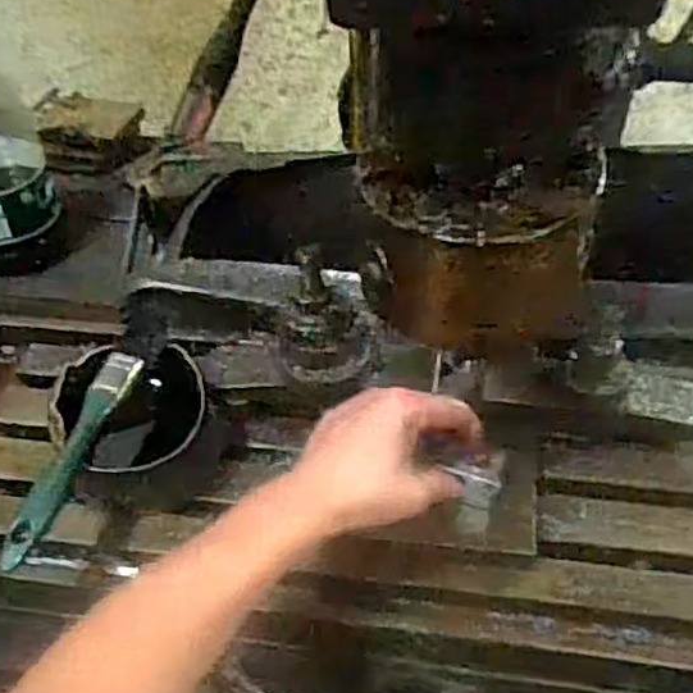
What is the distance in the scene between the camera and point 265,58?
177.6 centimetres

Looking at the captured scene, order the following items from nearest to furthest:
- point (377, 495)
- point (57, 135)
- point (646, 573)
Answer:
point (377, 495)
point (646, 573)
point (57, 135)

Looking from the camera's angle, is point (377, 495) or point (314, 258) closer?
point (377, 495)

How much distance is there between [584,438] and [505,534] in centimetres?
9.2

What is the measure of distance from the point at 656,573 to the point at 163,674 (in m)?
0.307

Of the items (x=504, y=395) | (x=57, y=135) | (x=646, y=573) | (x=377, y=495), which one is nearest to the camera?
(x=377, y=495)

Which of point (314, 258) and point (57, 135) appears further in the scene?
point (57, 135)

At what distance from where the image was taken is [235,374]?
58.4 centimetres

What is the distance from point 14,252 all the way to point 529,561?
1.153 meters

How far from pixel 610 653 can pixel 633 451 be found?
0.138 metres

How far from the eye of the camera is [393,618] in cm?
48.3

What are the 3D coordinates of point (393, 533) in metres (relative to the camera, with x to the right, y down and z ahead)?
(0.029, 0.116, 0.499)

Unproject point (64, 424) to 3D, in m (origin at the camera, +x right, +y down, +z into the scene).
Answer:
(-0.182, 0.052, 0.528)

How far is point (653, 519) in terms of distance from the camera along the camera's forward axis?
520 mm

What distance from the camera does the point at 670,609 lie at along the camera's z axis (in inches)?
19.15

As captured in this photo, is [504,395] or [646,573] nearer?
[646,573]

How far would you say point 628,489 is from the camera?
540 millimetres

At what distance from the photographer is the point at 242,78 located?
1.795 meters

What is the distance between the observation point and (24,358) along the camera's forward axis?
2.282 feet

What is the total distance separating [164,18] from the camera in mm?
1701

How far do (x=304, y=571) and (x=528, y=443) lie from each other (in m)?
0.170

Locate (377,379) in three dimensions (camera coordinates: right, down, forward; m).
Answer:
(0.020, 0.026, 0.573)

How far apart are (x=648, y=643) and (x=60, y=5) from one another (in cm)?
167.2
